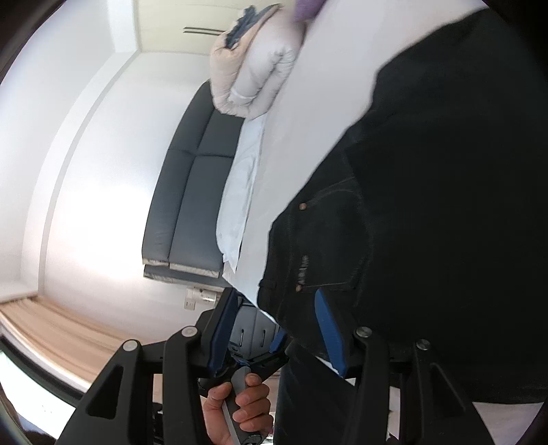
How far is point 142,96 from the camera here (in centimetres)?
151.4

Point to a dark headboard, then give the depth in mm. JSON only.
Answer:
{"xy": [192, 192], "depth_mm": 1443}

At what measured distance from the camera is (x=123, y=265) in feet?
4.478

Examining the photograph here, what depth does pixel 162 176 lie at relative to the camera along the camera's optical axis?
4.531ft

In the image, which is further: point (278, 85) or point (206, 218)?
point (206, 218)

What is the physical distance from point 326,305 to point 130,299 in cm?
180.3

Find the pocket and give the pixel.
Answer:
[301, 270]

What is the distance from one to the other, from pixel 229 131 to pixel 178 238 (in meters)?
0.988

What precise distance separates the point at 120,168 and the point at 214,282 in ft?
4.261

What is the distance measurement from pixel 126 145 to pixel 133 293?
1.296 m

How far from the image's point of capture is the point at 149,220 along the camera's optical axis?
4.340ft

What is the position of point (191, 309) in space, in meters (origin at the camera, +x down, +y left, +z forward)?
(0.574, 0.663, 1.502)

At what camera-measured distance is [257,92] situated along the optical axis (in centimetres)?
100.9

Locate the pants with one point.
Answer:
(428, 205)

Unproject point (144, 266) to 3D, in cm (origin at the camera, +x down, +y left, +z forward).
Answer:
(23.3, 102.8, 141.4)

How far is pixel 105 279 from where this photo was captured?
1295 millimetres

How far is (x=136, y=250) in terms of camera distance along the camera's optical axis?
1.409 m

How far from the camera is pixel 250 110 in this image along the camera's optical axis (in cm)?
118.5

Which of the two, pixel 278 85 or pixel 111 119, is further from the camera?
pixel 111 119

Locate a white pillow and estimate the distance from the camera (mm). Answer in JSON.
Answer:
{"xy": [240, 192], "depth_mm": 1175}
